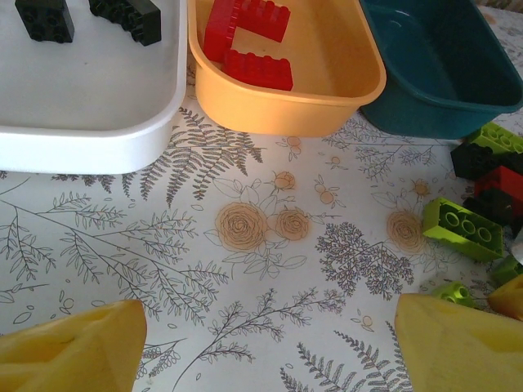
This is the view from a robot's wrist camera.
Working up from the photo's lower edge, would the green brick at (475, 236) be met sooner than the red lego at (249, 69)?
Yes
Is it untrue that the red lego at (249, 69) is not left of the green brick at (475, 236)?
Yes
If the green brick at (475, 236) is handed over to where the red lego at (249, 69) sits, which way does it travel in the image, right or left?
Left
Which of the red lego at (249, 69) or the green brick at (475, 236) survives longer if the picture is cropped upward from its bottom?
The red lego
